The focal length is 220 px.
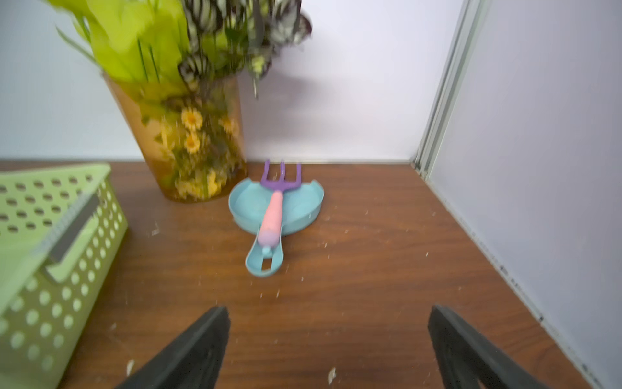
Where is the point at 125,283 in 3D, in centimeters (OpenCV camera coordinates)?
(-21.8, 9.1, 24.5)

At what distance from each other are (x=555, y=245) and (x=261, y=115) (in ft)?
1.64

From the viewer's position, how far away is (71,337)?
185 mm

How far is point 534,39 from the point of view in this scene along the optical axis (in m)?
0.30

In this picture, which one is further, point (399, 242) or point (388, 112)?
point (388, 112)

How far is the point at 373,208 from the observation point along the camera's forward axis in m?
0.38

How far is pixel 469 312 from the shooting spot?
0.24 m

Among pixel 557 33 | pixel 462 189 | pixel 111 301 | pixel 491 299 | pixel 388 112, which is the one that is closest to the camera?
pixel 111 301

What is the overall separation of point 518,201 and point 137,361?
483mm

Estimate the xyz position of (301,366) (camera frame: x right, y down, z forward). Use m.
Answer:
(-0.015, 0.138, 0.190)

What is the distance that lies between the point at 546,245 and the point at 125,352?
480mm

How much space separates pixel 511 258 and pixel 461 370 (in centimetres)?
35.5

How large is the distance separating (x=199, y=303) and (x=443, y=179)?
49.2 centimetres

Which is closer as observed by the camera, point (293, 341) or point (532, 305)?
point (293, 341)

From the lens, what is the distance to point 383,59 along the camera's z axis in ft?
1.39

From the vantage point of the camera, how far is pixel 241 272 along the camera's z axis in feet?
0.87

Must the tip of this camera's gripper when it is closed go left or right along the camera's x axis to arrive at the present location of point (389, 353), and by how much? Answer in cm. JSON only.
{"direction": "right", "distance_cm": 6.4}

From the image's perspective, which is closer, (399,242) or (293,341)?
(293,341)

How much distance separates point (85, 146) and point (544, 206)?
778 mm

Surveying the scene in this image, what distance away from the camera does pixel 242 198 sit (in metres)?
0.36

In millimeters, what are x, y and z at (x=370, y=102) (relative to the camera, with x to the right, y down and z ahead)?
(109, -183, 459)

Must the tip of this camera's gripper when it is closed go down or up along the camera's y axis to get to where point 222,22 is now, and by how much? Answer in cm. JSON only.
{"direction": "up", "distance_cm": 21.7}

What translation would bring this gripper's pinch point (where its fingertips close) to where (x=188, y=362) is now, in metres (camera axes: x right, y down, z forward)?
(-0.039, -0.005, -0.031)

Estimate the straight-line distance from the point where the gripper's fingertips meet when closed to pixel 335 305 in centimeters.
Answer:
15.4

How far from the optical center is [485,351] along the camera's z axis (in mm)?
61

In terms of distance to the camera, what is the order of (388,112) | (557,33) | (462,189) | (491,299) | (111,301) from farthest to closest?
(388,112), (462,189), (557,33), (491,299), (111,301)

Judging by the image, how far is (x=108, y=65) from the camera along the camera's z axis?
246 mm
